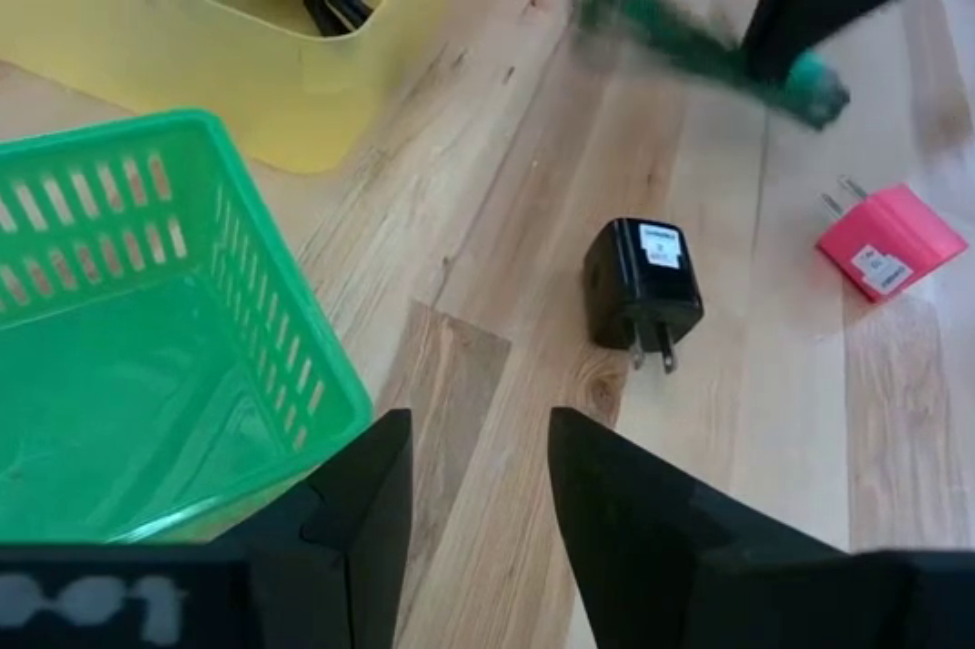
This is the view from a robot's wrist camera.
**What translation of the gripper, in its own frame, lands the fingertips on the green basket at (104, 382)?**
11.1 cm left / 2.0 cm down / 6.7 cm forward

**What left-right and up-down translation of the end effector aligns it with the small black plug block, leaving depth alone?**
6.0 cm right / 0.1 cm up

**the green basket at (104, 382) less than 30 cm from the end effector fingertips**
Yes

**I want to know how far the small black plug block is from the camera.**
19.9 cm

